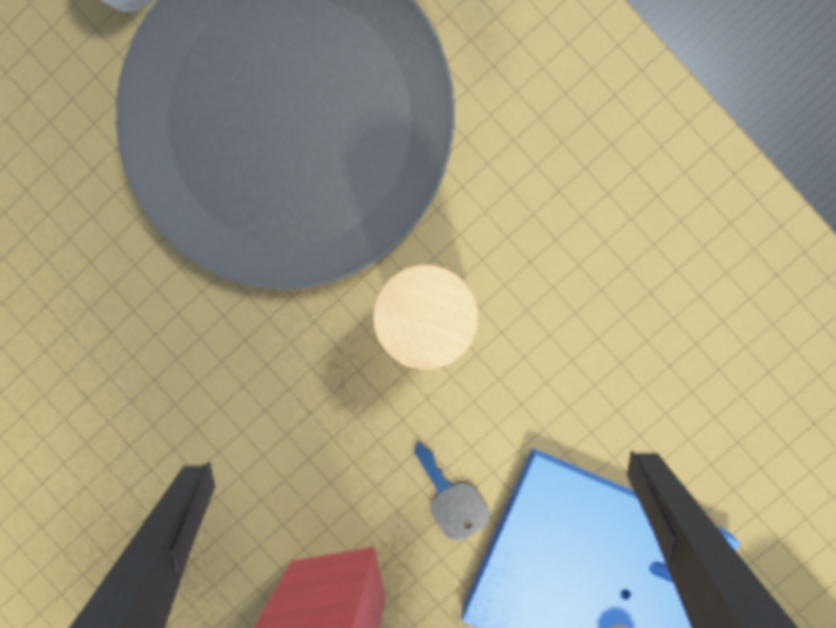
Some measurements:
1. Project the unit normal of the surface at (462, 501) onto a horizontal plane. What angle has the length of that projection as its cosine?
90 degrees
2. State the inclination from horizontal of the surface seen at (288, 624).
90 degrees
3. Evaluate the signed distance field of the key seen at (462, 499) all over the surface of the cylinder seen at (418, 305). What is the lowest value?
4.5cm
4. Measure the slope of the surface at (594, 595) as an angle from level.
0 degrees
